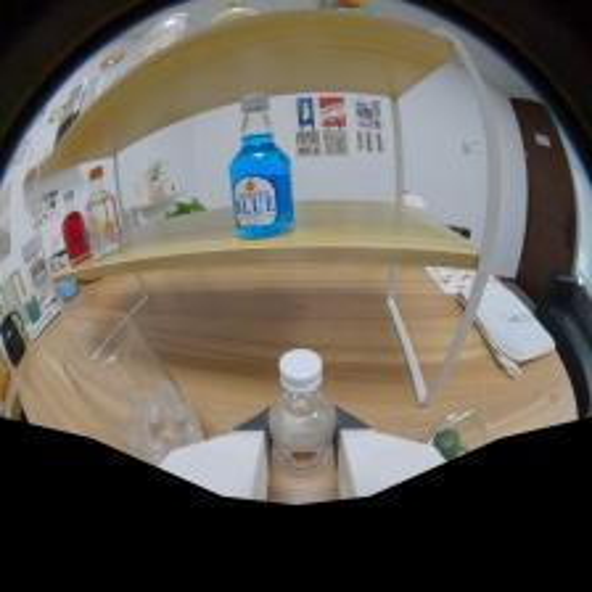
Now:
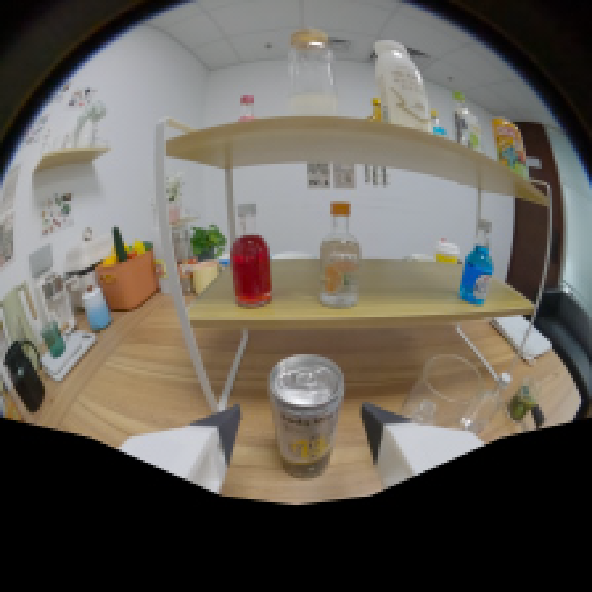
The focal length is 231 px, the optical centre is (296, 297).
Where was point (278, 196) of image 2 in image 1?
hidden
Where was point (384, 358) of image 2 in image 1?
[250, 327]
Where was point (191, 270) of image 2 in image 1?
hidden
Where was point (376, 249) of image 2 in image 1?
hidden
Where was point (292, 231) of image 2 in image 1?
hidden
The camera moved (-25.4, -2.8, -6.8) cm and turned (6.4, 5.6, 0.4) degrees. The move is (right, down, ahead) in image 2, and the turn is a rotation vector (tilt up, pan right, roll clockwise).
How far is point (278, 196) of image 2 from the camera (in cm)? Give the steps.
In image 1: hidden, so can't triangulate
Estimated depth ≈ 184.2 cm
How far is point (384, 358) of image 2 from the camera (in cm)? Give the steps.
In image 1: (250, 327)
Lens distortion: too large to triangulate
Estimated depth ≈ 38.0 cm
